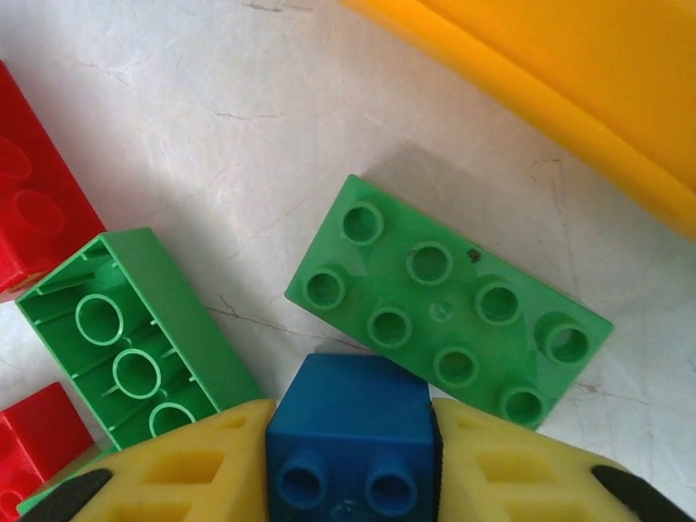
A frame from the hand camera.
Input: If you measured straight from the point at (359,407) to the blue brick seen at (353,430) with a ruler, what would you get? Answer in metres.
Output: 0.010 metres
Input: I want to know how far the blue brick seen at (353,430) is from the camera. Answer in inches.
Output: 3.0 inches
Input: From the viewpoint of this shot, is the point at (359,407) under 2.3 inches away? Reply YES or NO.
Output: NO
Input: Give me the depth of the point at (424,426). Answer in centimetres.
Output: 7.7 centimetres
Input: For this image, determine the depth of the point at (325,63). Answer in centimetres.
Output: 10.5 centimetres
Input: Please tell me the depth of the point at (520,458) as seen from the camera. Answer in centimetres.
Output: 6.9 centimetres
